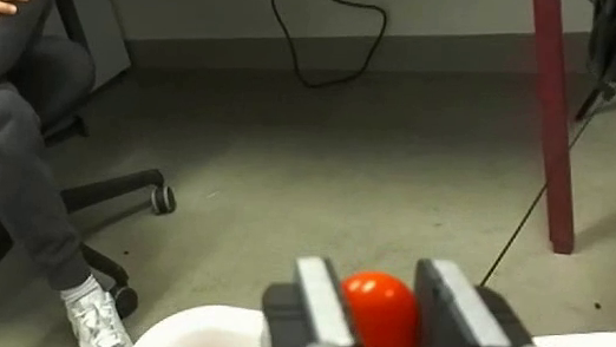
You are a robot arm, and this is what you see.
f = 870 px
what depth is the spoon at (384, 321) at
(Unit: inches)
about 6.4 inches
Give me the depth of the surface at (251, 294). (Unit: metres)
about 1.802 metres
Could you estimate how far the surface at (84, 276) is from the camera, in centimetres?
about 165.6 centimetres
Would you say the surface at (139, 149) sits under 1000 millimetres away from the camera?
no
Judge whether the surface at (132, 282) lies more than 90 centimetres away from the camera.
yes
